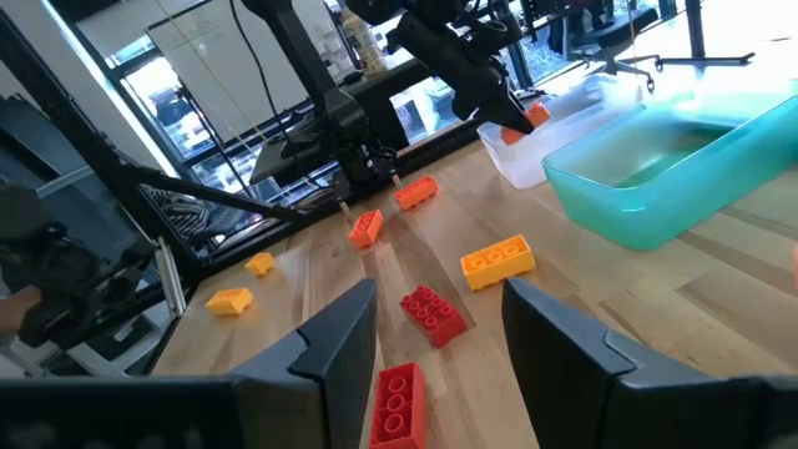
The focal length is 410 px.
### To get closer to the yellow block at column 496, row 262, which way should the gripper slide sideways in the camera's view, left or right? Answer in JSON.
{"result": "right"}

### Suppose the yellow block at column 496, row 262 is slid to the right in the camera's view while the gripper stays still. Relative to the gripper, is the yellow block at column 496, row 262 moving away from it or toward it? Answer in JSON.
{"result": "away from it"}

